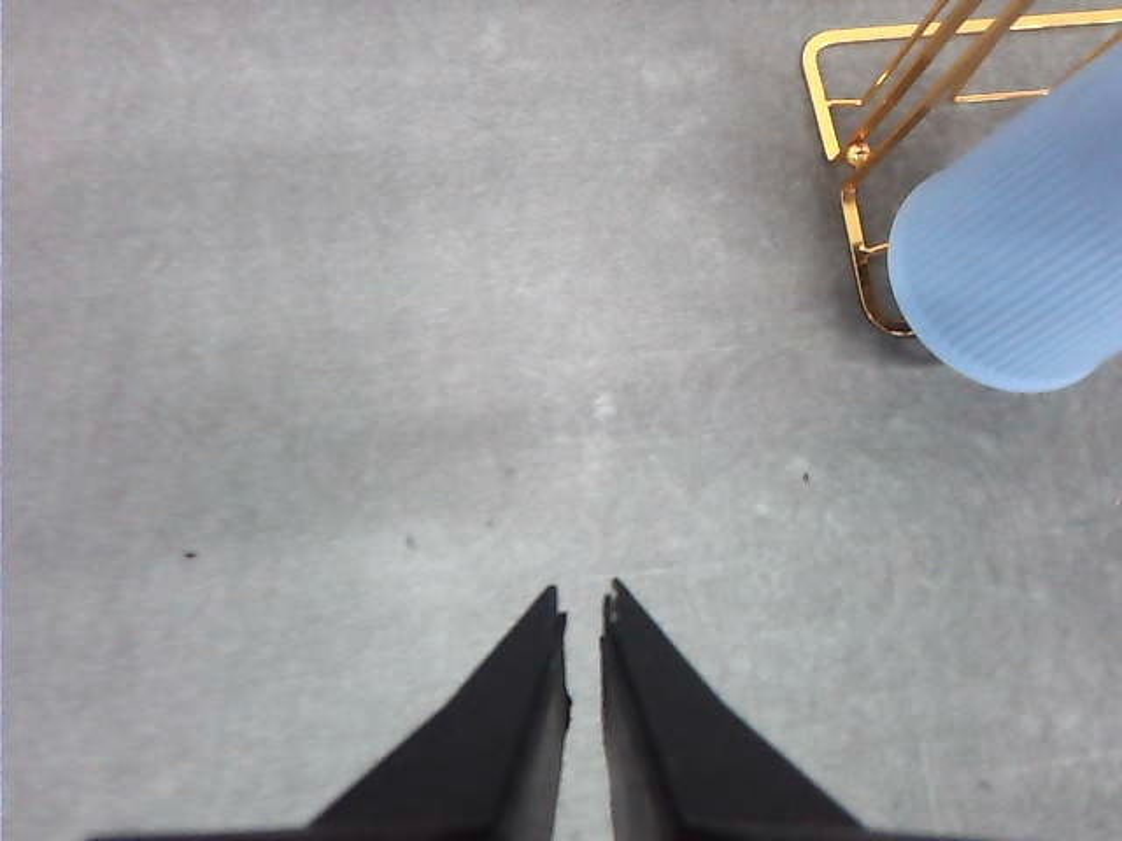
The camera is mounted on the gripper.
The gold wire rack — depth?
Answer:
32.4 cm.
